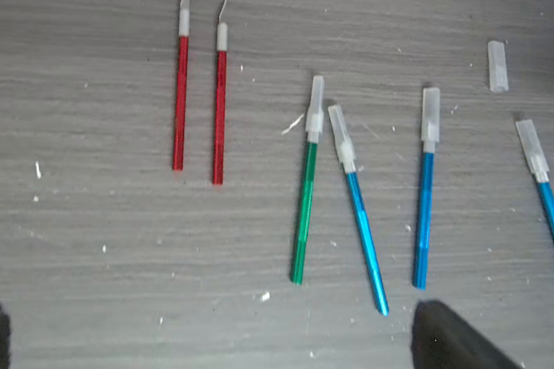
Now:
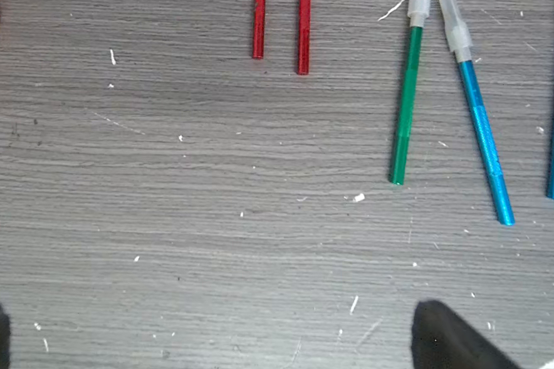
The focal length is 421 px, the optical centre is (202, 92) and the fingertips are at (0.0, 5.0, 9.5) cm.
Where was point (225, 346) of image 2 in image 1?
out of view
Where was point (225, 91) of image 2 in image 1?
[147, 202]
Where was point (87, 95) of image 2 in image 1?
[11, 209]
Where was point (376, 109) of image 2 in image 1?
[280, 215]
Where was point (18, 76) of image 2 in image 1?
out of view
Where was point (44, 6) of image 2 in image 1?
out of view
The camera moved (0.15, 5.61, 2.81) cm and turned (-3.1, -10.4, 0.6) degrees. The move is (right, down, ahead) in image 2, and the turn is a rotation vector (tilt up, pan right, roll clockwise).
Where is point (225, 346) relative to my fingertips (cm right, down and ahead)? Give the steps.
Match in image 1: out of view, so can't triangulate
Depth: about 24.5 cm
Right of the camera: about 1.3 cm
Down from the camera: about 13.9 cm
Offset = (right, down, depth) - fingertips = (1.3, 13.9, 24.5) - (0.0, 5.0, 9.5) = (1.3, 8.9, 15.0) cm
If I closed now, would that point be between the fingertips? no
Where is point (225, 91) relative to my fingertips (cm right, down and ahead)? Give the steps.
Match in image 1: (147, 202)
Lens distortion: small, but non-square pixels can throw off triangulation
Depth: about 27.1 cm
Right of the camera = (x - centre x) * depth / focal length = (225 - 202) * 27.1 / 421 = 1.5 cm
Down from the camera = (y - centre y) * depth / focal length = (91 - 92) * 27.1 / 421 = -0.1 cm
Offset = (right, down, depth) - fingertips = (1.5, -0.1, 27.1) - (0.0, 5.0, 9.5) = (1.5, -5.1, 17.6) cm
If I closed now, would that point be between the fingertips? no
